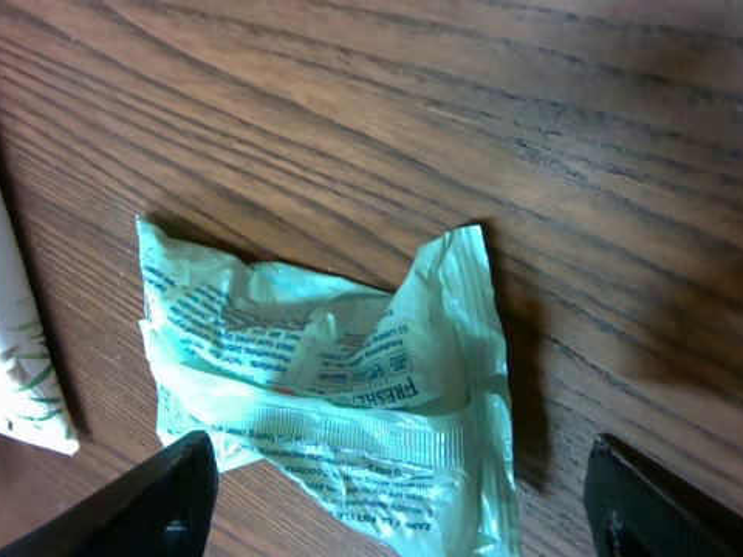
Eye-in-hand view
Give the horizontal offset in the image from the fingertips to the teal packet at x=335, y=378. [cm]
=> 1.4 centimetres left
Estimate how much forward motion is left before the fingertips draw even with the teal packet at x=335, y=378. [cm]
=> 1.8 centimetres
